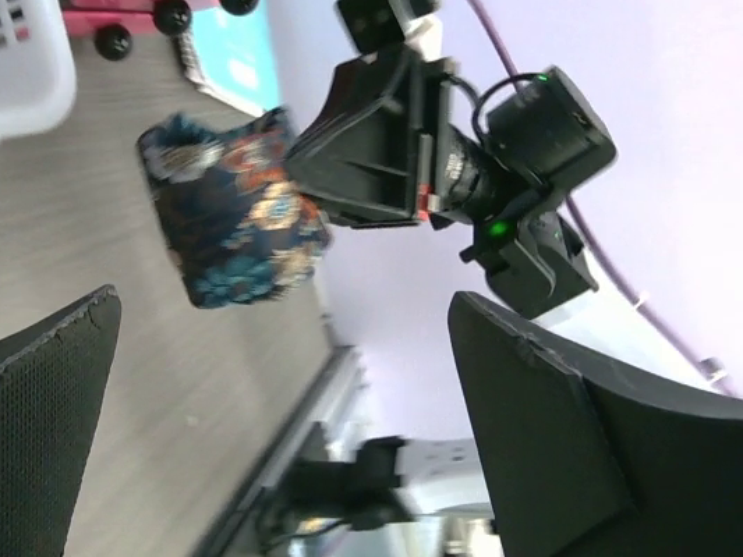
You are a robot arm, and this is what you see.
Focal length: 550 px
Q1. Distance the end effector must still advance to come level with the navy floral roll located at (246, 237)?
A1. 2.0 inches

